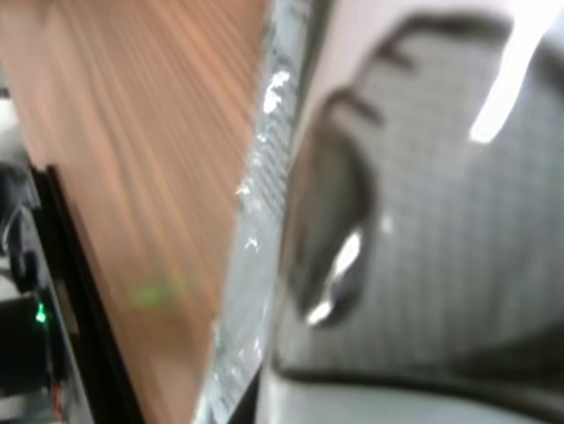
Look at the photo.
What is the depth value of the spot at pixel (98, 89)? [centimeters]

around 32.2 cm

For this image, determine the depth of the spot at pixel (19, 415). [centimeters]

around 31.9 cm

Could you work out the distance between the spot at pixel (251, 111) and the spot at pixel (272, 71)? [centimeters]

around 1.9 cm

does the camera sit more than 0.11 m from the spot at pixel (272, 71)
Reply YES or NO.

YES

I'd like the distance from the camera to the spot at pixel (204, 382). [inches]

around 9.4 in

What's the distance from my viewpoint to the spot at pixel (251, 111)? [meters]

around 0.183 m

